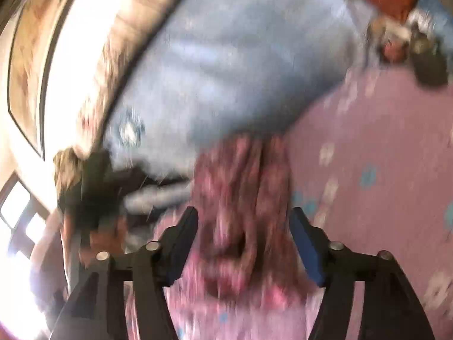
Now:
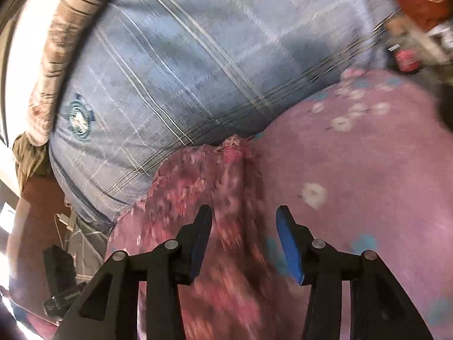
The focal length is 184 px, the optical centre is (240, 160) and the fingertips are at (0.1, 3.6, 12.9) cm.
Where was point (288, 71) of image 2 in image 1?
[301, 81]
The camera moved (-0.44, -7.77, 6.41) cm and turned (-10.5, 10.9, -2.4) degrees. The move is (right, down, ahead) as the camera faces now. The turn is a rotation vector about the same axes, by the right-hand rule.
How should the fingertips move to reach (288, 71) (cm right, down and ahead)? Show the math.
Same point in image 1: (301, 81)
Lens distortion: large, but it mostly cancels out here
Corrected for the turn = (301, 81) rotated by (10.5, -10.9, 2.4) degrees = (272, 44)
Disparity in y = 44 − 71 = -27 px
Pixels from centre = 44 − 160 = -116 px
Depth = (focal length × move down − pixels from centre × move ahead) / disparity = (184 × (-7.77) − (-116) × 6.41) / (-27) = (-1429.68 − (-743.56)) / (-27) = -686.12 / (-27) = 25.4 cm
Right of the camera ≈ 7.4 cm
Down from the camera ≈ -14.0 cm
From the fingertips = (right, down, depth) − fingertips = (7.4, -14.0, 25.4) − (0.1, 3.6, 12.9) = (7.3, -17.6, 12.5) cm
If I closed now, would that point be between the fingertips? no
